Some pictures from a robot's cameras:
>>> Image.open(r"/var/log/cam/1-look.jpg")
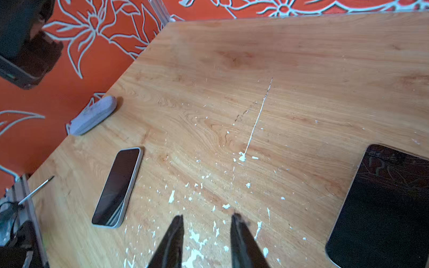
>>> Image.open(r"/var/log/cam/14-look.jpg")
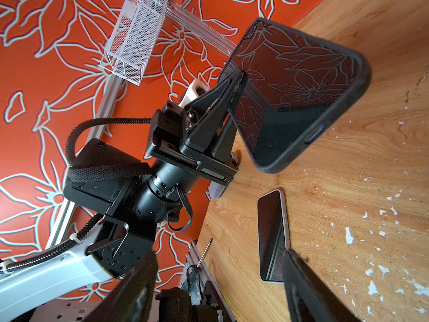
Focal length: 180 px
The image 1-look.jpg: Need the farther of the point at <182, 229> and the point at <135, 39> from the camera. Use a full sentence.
Given the point at <182, 229> and the point at <135, 39>, the farther one from the lens is the point at <135, 39>.
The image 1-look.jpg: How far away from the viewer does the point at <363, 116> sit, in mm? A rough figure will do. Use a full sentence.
The depth of the point at <363, 116> is 272 millimetres.
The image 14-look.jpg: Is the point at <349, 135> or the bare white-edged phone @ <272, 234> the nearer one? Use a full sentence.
Checking the point at <349, 135> against the bare white-edged phone @ <272, 234>, the one with less depth is the point at <349, 135>.
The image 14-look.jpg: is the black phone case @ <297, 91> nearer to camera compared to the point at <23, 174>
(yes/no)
yes
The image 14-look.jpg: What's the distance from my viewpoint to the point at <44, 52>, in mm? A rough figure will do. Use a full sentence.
Looking through the camera, the point at <44, 52> is about 535 millimetres away.
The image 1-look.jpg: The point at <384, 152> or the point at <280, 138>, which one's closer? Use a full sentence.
For the point at <280, 138> versus the point at <384, 152>, closer to the camera is the point at <384, 152>.
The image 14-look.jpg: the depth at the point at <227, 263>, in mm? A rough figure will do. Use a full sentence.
The point at <227, 263> has a depth from the camera of 459 millimetres.
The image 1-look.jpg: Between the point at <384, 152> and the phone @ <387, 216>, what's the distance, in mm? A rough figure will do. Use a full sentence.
Between the point at <384, 152> and the phone @ <387, 216>, the distance is 72 millimetres.
